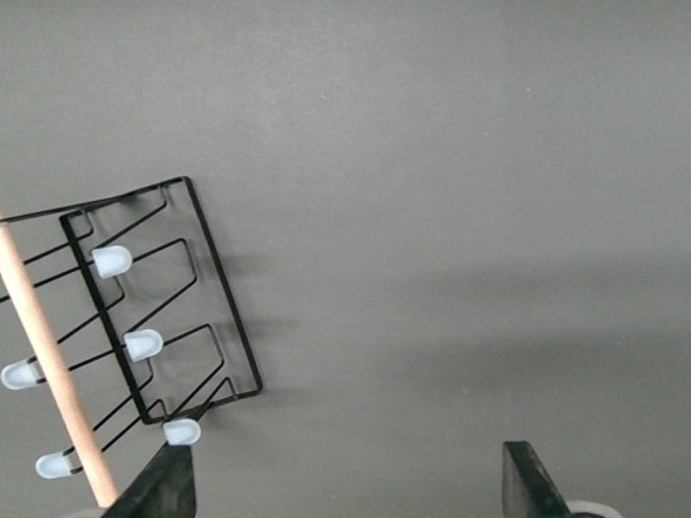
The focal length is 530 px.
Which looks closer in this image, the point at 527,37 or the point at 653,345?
the point at 527,37

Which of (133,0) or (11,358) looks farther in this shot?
(11,358)

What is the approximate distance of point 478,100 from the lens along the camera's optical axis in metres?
0.471

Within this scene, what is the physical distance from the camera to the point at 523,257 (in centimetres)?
49.3

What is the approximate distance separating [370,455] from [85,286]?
337mm

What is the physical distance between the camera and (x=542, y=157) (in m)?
0.474

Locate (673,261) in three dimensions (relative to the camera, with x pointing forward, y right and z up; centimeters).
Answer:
(47.8, 31.1, -0.2)

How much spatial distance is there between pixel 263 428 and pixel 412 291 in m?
0.215

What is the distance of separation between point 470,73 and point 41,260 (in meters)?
0.451

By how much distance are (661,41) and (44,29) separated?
0.546 meters

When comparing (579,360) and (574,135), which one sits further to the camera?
(579,360)

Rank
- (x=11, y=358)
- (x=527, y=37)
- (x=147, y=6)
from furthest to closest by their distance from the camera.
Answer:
(x=11, y=358)
(x=147, y=6)
(x=527, y=37)

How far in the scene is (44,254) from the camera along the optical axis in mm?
510

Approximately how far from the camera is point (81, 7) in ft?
1.618

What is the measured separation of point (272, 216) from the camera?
0.511 metres

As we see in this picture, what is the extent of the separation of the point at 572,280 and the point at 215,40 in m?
0.396

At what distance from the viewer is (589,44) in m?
0.451

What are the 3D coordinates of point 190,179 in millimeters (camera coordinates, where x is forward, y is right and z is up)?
(513, -145, 74)

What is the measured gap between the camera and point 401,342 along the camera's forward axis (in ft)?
1.712

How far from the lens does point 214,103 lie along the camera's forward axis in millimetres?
497

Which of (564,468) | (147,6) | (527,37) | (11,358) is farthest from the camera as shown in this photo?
(11,358)

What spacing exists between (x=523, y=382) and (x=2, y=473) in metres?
0.575

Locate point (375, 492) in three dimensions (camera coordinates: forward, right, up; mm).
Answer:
(558, 33, -251)
